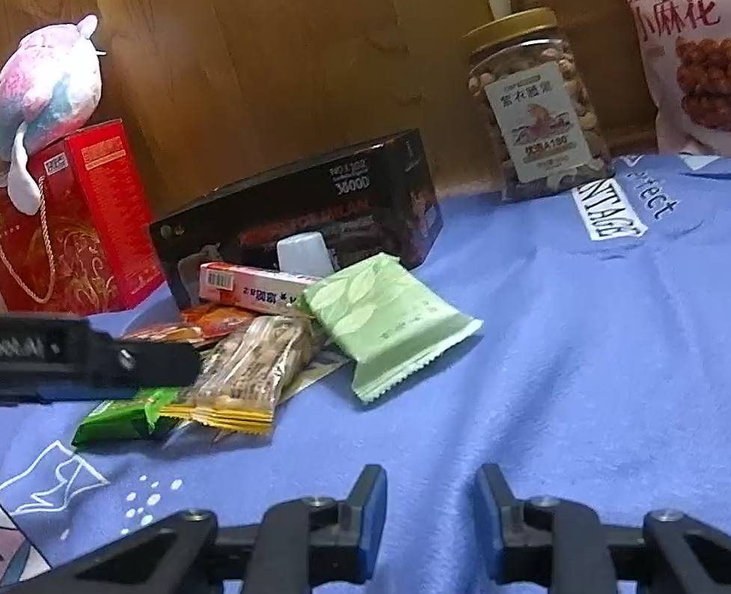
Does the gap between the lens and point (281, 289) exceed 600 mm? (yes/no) no
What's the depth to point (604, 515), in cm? roughly 13.9 cm
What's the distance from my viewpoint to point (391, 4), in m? roughly 0.487 m
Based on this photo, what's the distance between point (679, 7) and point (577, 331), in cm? roughly 31.7 cm
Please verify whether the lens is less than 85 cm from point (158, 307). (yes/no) yes
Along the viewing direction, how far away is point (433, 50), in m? roughly 0.503 m
